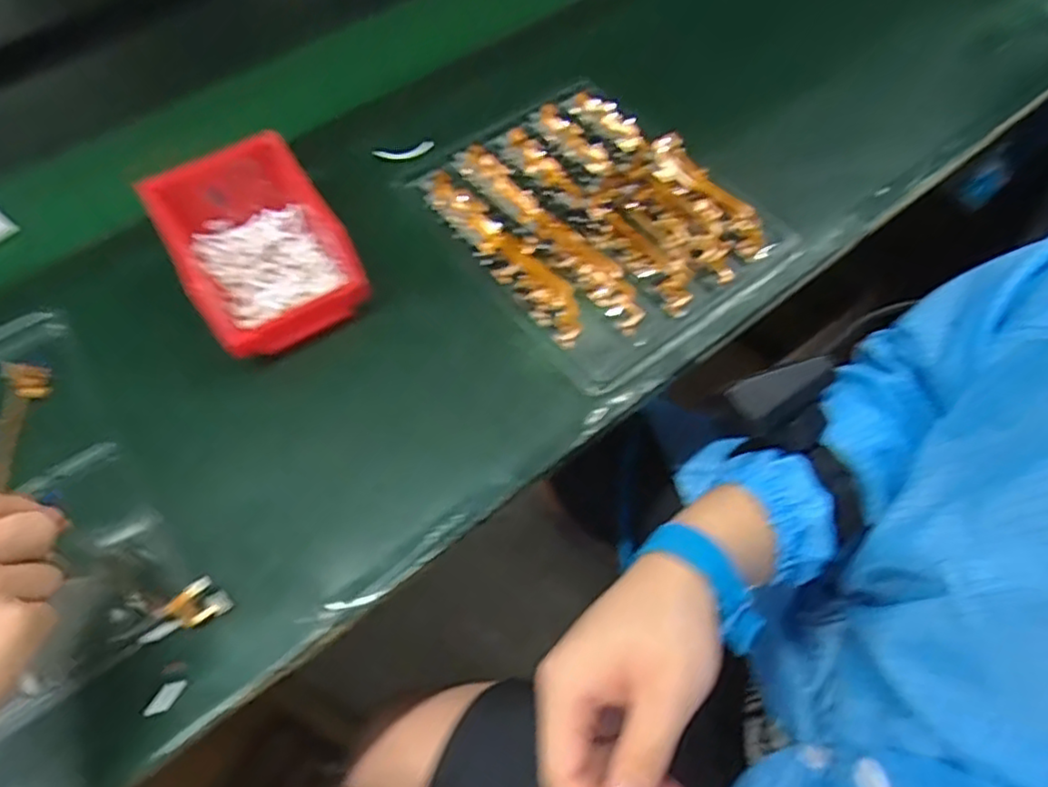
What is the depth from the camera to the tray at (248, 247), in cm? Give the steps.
Opposite edges: (210, 154), (304, 341)
True span parallel to the image plane: about 15.5 cm
Span in pixels = sqrt((304 - 210)^2 + (341 - 154)^2) = 209 px
Focal length: about 660 px
Distance = focal length * true span / span in pixels = 660 * 15.5 / 209 = 48.9 cm
